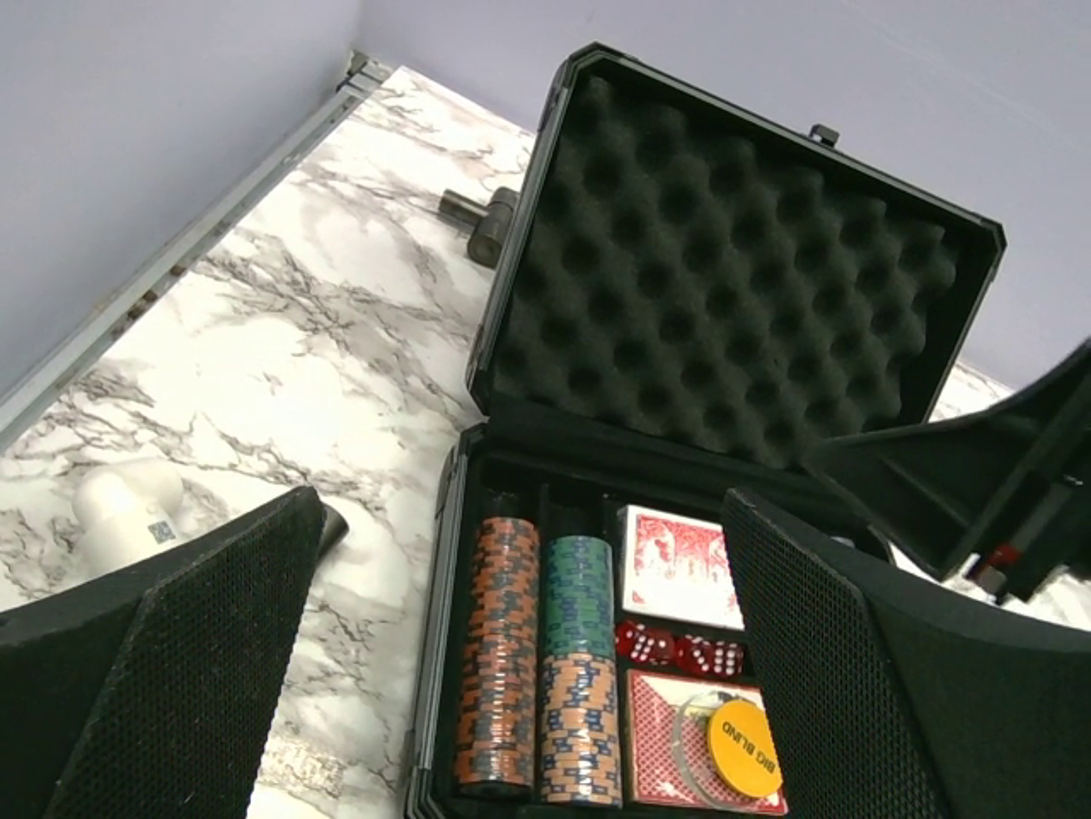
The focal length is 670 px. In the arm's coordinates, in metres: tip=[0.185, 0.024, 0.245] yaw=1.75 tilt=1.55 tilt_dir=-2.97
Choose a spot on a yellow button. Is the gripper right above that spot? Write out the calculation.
Yellow button: pixel (740, 741)
Going straight down, the gripper lands at: (352, 740)
Error right in the image ≈ 0.195 m
Error up in the image ≈ 0.007 m
Image right, in the arm's axes = (cos(yaw), sin(yaw)) = (cos(1.75), sin(1.75)) = (-0.178, 0.984)
Image up, in the arm's axes = (-sin(yaw), cos(yaw)) = (-0.984, -0.178)
Move = error right * image right + error up * image up = 0.195 * (-0.178, 0.984) + 0.007 * (-0.984, -0.178) = (-0.042, 0.191) m
New position = tip + move = (0.185, 0.024) + (-0.042, 0.191) = (0.143, 0.215) m
Distance to move = sqrt((-0.042)^2 + 0.191^2) = 0.196 m
Lined up (within 0.02 m)? 0.196 >= 0.02, so no
